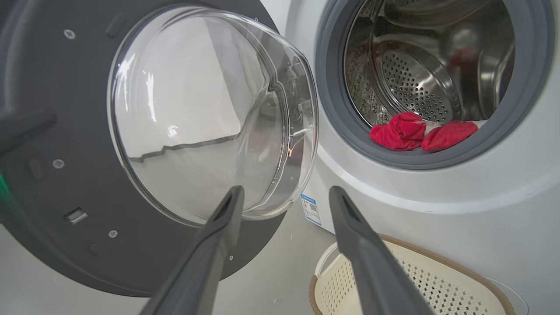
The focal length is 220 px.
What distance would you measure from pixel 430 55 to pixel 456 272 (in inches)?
20.46

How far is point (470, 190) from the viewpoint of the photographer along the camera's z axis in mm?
313

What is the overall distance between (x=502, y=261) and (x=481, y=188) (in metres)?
0.119

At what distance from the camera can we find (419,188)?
0.378 m

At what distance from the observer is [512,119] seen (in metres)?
0.242

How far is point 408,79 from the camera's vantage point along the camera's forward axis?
2.050 feet

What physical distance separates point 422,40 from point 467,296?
0.587 m

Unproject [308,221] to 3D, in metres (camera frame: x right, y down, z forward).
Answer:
(0.102, 0.223, 0.731)

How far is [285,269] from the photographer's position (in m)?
0.592

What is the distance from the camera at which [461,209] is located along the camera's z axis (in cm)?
32.6

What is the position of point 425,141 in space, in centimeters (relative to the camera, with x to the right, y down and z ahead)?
(25.6, -2.6, 36.9)

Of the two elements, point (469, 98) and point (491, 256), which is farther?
point (469, 98)

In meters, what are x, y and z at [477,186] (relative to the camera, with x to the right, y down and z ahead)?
(0.292, 0.044, 0.303)

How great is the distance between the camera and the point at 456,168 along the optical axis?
1.044 ft

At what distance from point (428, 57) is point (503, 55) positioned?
159mm

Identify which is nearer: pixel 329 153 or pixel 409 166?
pixel 409 166

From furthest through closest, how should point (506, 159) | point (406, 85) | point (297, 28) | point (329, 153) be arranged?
1. point (406, 85)
2. point (329, 153)
3. point (297, 28)
4. point (506, 159)

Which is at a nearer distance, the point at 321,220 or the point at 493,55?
the point at 493,55

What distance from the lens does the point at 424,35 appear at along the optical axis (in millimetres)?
540

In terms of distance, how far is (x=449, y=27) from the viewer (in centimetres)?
49.3

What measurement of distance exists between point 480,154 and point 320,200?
1.236 ft

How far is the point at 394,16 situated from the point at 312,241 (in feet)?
2.205

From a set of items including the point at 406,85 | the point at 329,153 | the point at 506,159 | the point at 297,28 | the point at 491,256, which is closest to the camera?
the point at 506,159
